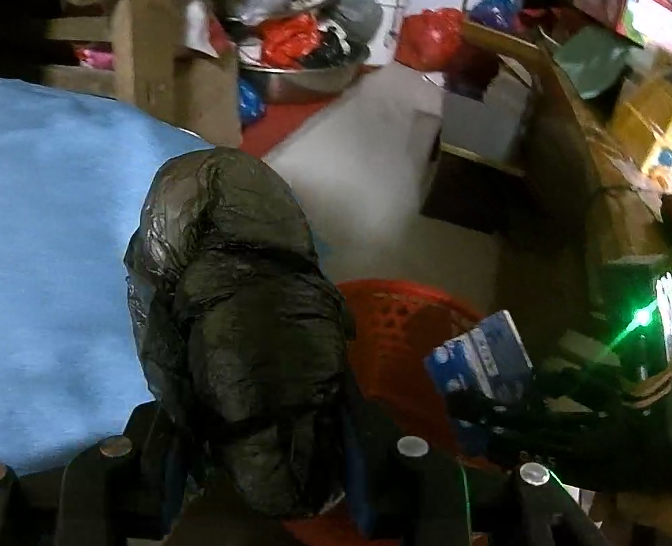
Prompt: In three-dimensional space, how far apart are the point at (115, 0) and the point at (43, 309)?
A. 106.4 cm
B. 49.1 cm
Response: B.

Prompt: Looking from the camera, how much further away is the point at (115, 0) than the point at (270, 432)?
A. 16.9 cm
B. 3.9 cm
C. 35.3 cm
D. 8.1 cm
Response: C.

Prompt: Compared to the point at (302, 293), how much farther from the lens is the point at (492, 136)?
A. 181.7 cm
B. 83.4 cm
Response: B.

Prompt: Looking at this photo, what's the depth of the point at (43, 309)?
A. 65.4 cm
B. 21.5 cm
C. 37.5 cm
Response: B.

Prompt: what depth is the point at (423, 257) at
A. 63.3 cm
B. 29.3 cm
C. 93.1 cm
D. 43.0 cm
Response: C.

Prompt: Work out how far the point at (431, 302) is from the camera's viewpoint.
A. 70.4 cm
B. 37.1 cm
Response: B.

